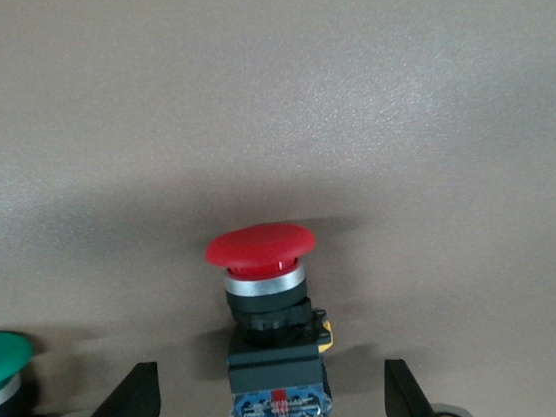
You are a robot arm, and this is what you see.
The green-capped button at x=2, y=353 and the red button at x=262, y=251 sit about 11 cm from each other.
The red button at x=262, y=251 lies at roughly 14 cm from the camera.
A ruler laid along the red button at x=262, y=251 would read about 4 cm.
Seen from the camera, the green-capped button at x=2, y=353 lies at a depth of 15 cm.
